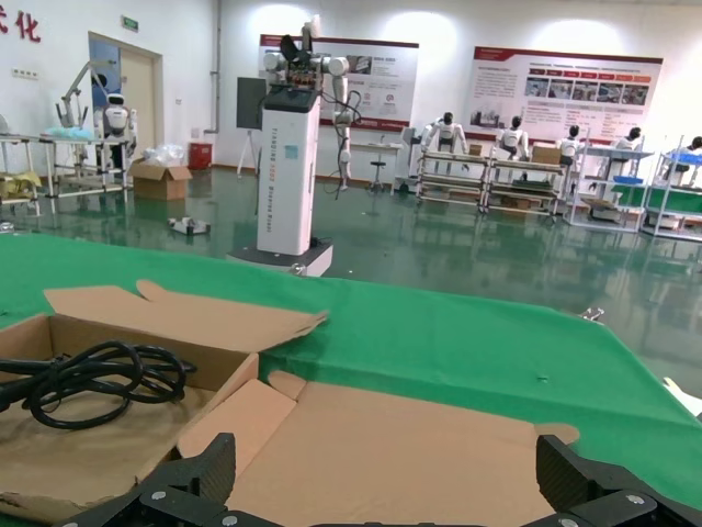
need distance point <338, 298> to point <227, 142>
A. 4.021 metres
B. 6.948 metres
B. 6.948 metres
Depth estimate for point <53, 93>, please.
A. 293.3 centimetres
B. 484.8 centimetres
B. 484.8 centimetres
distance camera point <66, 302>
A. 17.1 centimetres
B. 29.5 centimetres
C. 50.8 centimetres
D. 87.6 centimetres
C. 50.8 centimetres
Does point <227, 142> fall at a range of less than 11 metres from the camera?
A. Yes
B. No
A. Yes
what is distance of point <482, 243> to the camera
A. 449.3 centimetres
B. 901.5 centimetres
A. 449.3 centimetres
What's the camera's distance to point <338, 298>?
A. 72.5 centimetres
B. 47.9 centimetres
A. 72.5 centimetres
